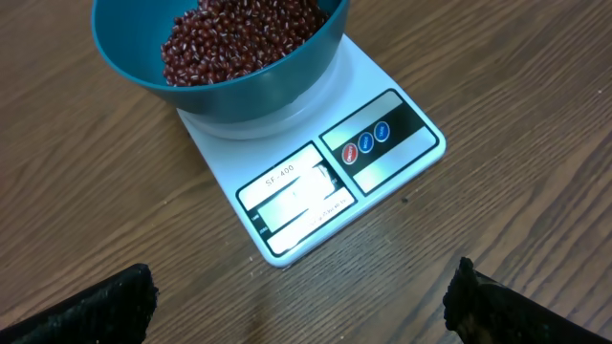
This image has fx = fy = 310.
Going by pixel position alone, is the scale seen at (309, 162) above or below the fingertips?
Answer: above
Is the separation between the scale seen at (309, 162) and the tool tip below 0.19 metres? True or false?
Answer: true
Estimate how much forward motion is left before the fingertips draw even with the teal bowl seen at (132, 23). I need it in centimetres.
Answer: 17.3 centimetres
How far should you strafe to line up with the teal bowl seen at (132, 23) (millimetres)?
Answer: 124 millimetres left
